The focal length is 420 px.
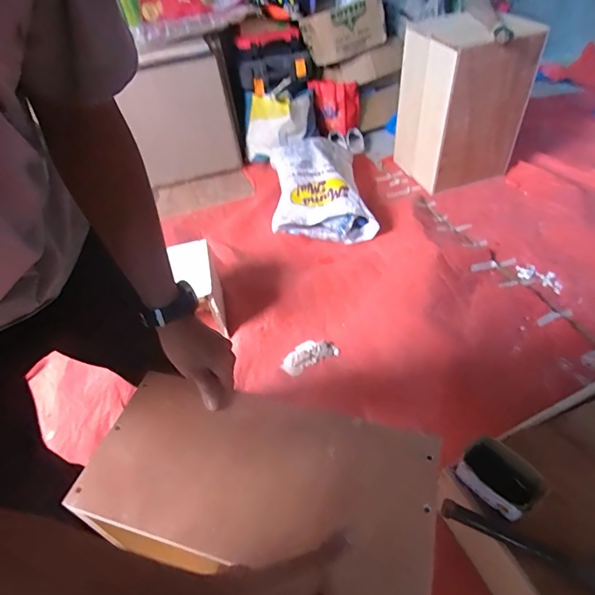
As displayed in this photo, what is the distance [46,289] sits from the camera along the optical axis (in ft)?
1.672

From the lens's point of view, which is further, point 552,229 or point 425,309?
point 552,229

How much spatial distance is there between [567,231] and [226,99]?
1.704m

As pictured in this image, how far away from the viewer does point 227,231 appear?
188.7cm

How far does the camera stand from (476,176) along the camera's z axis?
1.986 m

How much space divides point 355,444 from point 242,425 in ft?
0.477

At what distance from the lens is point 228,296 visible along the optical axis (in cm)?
158.0

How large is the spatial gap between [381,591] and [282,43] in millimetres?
2281

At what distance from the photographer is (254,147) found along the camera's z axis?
2.271m

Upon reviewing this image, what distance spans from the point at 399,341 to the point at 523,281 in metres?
0.578

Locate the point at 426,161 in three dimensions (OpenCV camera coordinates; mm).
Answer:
(595, -627, 1948)

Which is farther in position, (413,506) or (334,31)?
(334,31)

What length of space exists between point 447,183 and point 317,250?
2.662ft

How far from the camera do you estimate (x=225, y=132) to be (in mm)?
2169

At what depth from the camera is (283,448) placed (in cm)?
52.0

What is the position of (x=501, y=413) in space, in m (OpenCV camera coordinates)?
(0.580, 0.330, 1.202)

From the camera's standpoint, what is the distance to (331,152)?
6.286 feet

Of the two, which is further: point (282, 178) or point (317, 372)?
point (282, 178)

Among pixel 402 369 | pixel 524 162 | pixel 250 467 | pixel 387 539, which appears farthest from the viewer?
pixel 524 162

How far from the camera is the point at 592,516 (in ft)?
2.774

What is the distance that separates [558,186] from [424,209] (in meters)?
0.623

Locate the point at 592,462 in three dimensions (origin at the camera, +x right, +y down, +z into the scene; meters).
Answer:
(0.641, 0.359, 0.917)

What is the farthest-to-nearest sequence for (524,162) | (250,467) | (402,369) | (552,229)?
(524,162), (552,229), (402,369), (250,467)
